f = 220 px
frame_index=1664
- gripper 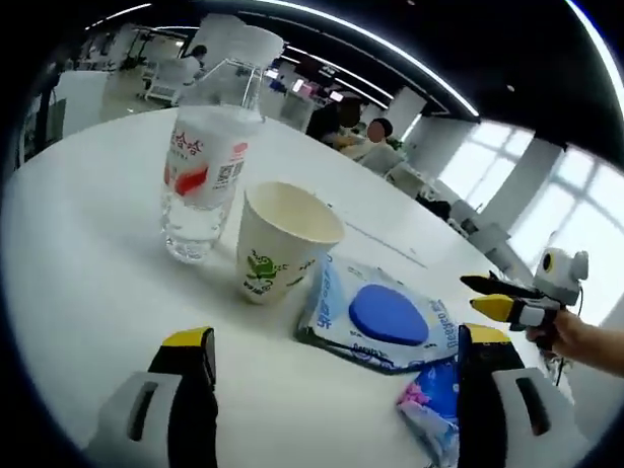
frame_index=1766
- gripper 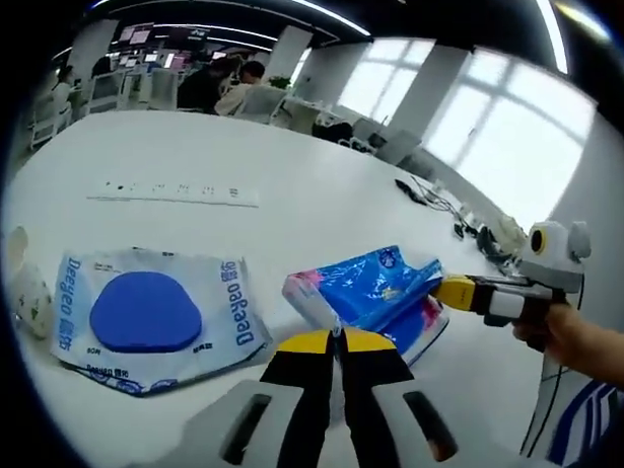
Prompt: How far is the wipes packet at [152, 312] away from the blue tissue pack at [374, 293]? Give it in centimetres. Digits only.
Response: 18.1

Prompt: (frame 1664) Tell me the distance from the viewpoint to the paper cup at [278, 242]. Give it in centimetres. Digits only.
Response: 12.4

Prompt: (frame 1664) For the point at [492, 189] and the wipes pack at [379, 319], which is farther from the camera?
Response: point at [492, 189]

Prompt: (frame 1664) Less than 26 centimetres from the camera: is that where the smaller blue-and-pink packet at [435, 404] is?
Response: yes

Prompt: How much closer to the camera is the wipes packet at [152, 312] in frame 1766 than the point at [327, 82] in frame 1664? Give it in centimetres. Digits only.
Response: 246.3

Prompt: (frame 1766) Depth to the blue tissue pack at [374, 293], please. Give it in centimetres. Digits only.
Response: 15.1

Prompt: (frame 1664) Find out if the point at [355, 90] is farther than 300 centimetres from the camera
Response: yes

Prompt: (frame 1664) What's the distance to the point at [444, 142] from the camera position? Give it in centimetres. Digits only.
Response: 396.9

